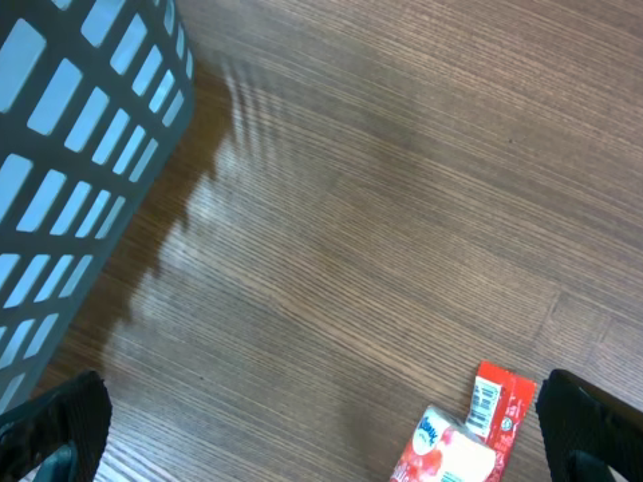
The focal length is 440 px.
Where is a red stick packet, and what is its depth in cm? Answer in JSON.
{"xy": [503, 399], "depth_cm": 26.9}
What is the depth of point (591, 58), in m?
0.298
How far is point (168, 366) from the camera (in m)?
0.280
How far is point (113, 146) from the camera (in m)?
0.200
